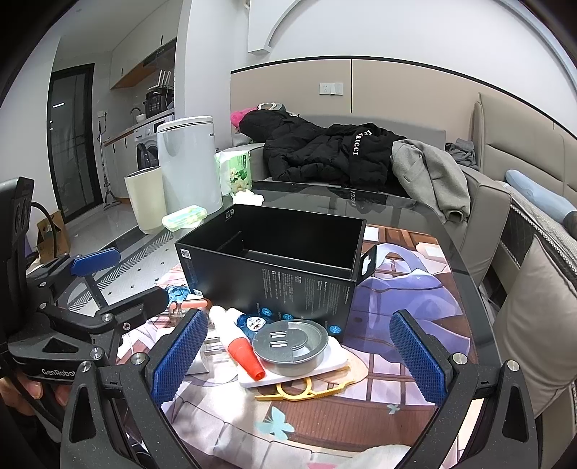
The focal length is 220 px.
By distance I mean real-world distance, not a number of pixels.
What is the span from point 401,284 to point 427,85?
4.985 ft

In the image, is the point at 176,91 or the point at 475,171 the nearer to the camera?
the point at 475,171

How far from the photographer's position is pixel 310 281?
0.552 ft

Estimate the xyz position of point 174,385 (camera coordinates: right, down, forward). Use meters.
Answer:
(-0.049, 0.053, 0.064)

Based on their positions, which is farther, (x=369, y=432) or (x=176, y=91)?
(x=176, y=91)

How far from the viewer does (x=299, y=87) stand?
1.311 metres

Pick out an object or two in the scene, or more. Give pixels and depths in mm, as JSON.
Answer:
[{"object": "round grey USB socket", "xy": [290, 346], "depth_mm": 151}, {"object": "yellow clip", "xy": [306, 391], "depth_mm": 141}, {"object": "red cap", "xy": [236, 341], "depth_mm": 159}]

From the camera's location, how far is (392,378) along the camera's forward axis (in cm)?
15.0

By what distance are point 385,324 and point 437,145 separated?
1.393 metres

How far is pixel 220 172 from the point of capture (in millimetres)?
515

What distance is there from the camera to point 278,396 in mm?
136

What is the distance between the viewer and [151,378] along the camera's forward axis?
5.5cm

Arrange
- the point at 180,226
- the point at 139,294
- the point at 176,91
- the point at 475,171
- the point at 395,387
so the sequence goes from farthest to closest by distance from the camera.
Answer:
the point at 176,91 → the point at 475,171 → the point at 180,226 → the point at 395,387 → the point at 139,294

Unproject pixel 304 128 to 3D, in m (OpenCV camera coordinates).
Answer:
(0.031, -0.698, 1.128)

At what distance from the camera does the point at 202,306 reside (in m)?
0.195

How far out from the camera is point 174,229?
13.52 inches

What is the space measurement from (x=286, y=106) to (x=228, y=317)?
1.675 metres

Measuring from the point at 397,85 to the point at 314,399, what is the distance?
1.652 meters
